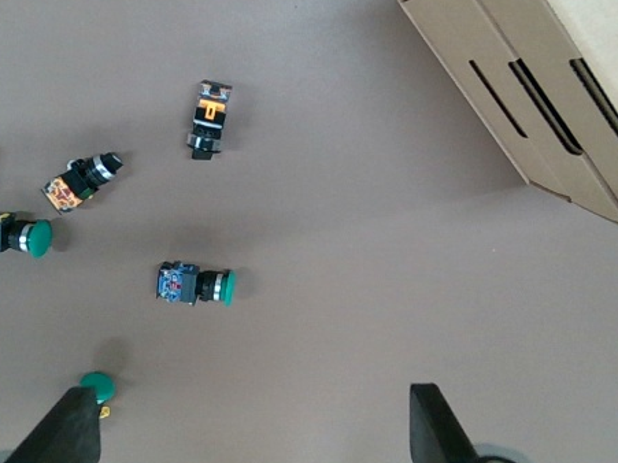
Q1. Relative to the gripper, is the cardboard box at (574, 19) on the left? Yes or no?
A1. No.

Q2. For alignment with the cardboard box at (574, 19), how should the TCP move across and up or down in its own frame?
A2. Right by 0.167 meters and up by 0.143 meters.

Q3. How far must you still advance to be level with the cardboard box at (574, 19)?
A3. Around 0.138 meters.

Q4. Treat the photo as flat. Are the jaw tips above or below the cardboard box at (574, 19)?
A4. Below.

